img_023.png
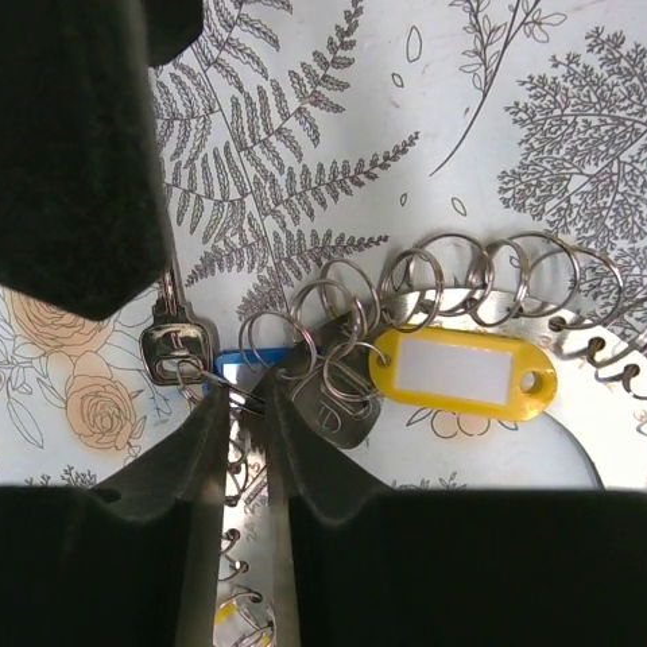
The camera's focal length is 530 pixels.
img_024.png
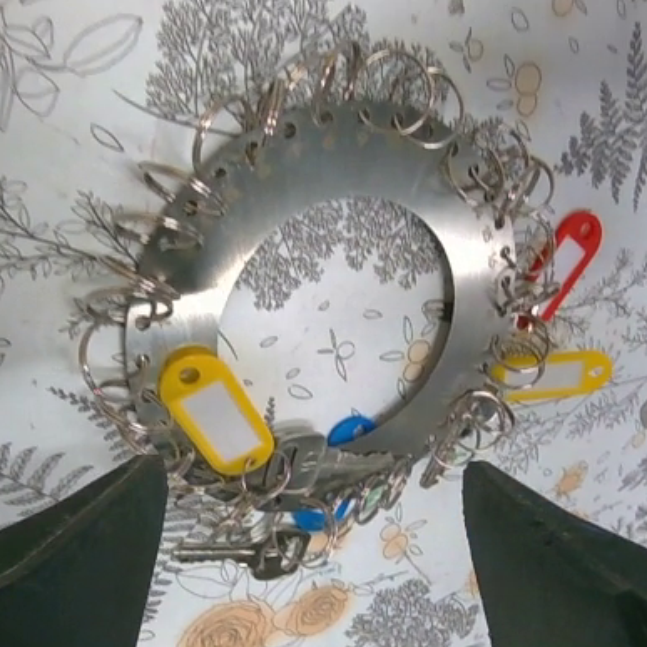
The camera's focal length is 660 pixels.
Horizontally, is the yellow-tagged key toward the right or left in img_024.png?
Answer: left
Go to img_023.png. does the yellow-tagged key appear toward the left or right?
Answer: right
